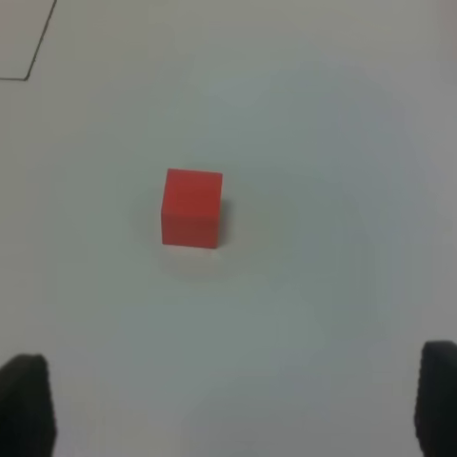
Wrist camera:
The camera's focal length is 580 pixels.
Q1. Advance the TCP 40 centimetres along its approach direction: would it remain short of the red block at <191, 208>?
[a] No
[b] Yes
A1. a

